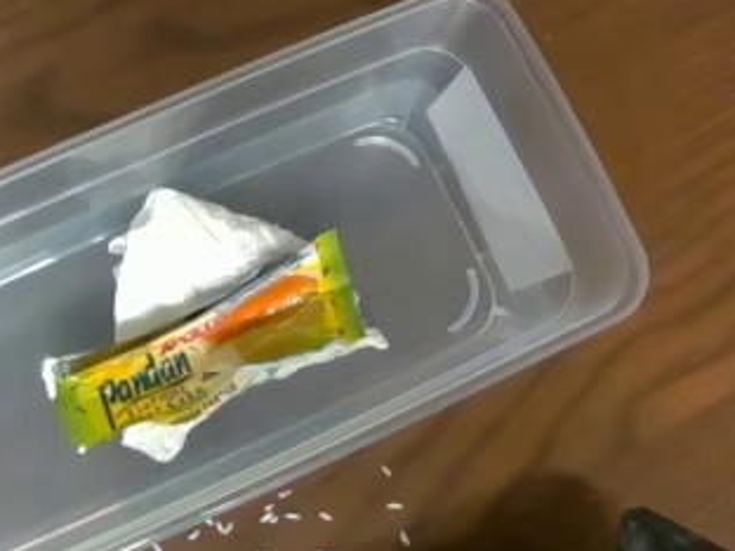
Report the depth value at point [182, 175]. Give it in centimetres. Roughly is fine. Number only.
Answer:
35
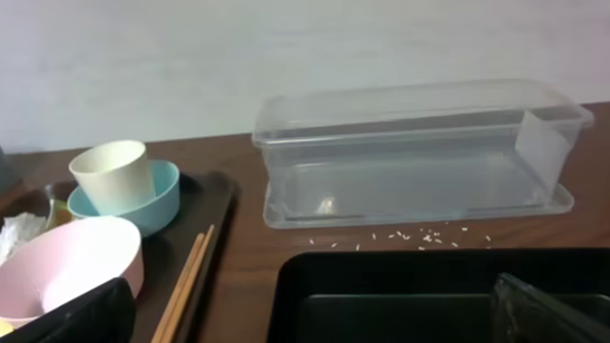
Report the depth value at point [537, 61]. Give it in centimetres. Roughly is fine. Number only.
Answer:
56
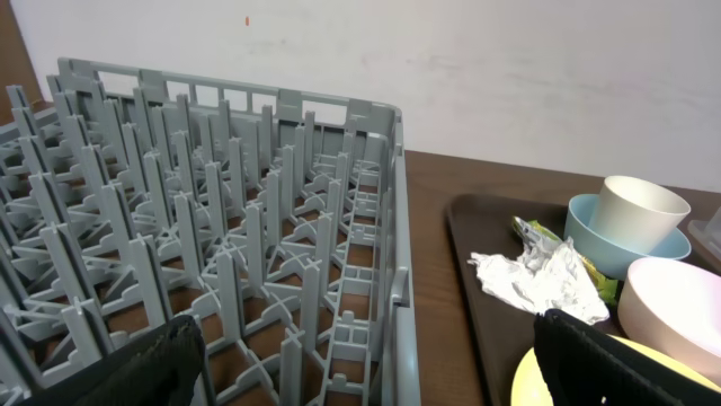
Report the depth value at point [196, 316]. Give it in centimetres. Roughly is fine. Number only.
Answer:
28
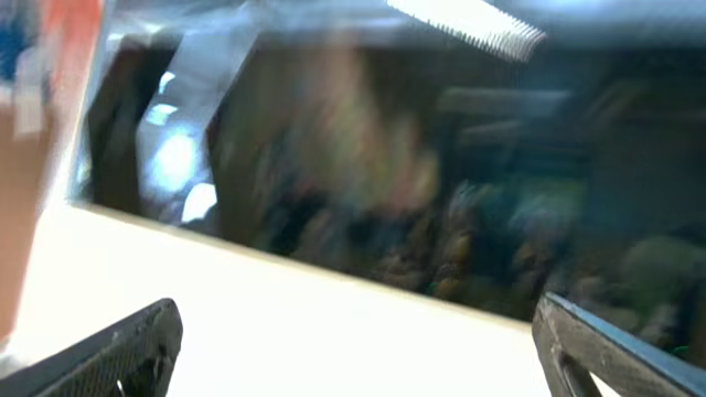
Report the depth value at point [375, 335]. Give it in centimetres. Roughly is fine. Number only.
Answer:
53
